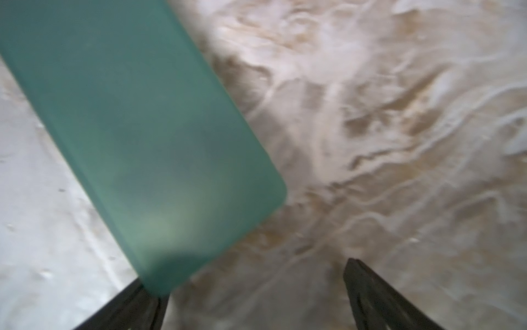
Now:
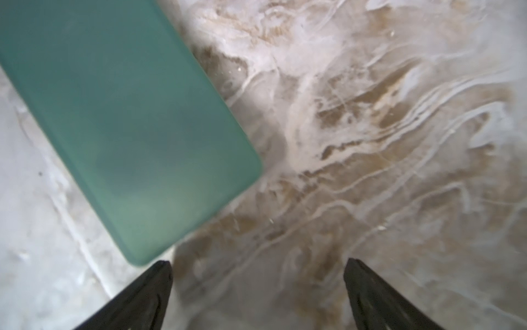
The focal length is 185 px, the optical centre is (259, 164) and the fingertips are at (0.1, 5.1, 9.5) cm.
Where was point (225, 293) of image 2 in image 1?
[253, 310]
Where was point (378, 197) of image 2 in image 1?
[409, 208]
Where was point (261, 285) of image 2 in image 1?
[290, 301]
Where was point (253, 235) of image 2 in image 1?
[280, 249]
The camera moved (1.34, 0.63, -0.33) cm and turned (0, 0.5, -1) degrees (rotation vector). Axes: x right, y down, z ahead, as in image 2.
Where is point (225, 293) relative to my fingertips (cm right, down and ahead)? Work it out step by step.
In image 1: (253, 310)
Lens distortion: small
With the camera's turn undone = (253, 310) rotated by (0, -0.5, 1) degrees = (249, 310)
Disparity in x = 249 - 225 = 24 px
Pixels from centre = 249 - 259 = -10 px
Depth = (focal length × move right - pixels from centre × move ahead) / disparity = (185 × 1.34 - (-10) × (-0.33)) / 24 = (247.9 - 3.3) / 24 = 244.6 / 24 = 10.2 cm
Right of the camera ≈ -1.9 cm
Down from the camera ≈ 6.6 cm
Offset = (right, down, depth) - fingertips = (-1.9, 6.6, 10.2) - (0.1, 5.1, 9.5) = (-2.0, 1.5, 0.7) cm
Between the fingers? maybe
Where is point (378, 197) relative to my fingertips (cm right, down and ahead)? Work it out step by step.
In image 1: (409, 208)
Lens distortion: small
With the camera's turn undone = (409, 208) rotated by (0, -0.5, 1) degrees = (406, 210)
Disparity in x = 406 - 378 = 28 px
Pixels from centre = 406 - 259 = 147 px
Depth = (focal length × move right - pixels from centre × move ahead) / disparity = (185 × 1.34 - 147 × (-0.33)) / 28 = (247.9 - (-48.51)) / 28 = 296.41 / 28 = 10.6 cm
Right of the camera = (x - centre x) × depth / focal length = (378 - 259) × 10.6 / 185 = 6.8 cm
Down from the camera = (y - centre y) × depth / focal length = (197 - 164) × 10.6 / 185 = 1.9 cm
Offset = (right, down, depth) - fingertips = (6.8, 1.9, 10.6) - (0.1, 5.1, 9.5) = (6.7, -3.2, 1.1) cm
Between the fingers? no
